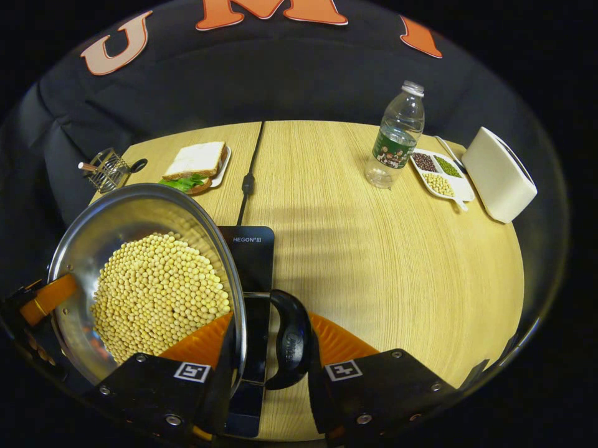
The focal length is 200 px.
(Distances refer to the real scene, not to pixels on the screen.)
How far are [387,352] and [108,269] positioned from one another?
0.30 metres

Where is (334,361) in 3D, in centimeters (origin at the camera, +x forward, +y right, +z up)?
(7.4, 2.1, -7.5)

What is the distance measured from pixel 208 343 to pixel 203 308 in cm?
7.0

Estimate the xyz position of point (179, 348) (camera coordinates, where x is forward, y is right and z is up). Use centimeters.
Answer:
(7.4, -6.2, -7.9)

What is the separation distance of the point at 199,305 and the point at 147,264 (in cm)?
8.6

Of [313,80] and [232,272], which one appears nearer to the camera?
[232,272]

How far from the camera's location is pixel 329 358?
3.06 inches

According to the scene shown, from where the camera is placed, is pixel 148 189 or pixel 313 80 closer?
pixel 148 189

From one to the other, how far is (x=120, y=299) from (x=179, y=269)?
0.306 ft

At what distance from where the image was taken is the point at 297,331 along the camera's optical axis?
104 mm

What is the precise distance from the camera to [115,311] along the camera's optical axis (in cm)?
12.9

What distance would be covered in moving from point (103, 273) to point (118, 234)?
66 millimetres

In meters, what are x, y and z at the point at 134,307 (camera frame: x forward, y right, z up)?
(0.137, -0.167, -0.101)

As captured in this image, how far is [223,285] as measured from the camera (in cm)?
15.8

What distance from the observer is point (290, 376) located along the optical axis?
3.24 inches

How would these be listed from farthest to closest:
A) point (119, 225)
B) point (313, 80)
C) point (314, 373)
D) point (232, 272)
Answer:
point (313, 80)
point (119, 225)
point (232, 272)
point (314, 373)

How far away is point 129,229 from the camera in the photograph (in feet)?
0.57

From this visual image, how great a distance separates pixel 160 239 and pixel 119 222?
62 mm

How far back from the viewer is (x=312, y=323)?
117mm

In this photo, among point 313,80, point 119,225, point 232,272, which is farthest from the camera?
point 313,80

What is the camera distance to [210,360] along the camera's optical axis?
6.9cm

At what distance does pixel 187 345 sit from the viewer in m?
0.08

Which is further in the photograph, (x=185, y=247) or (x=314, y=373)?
(x=185, y=247)
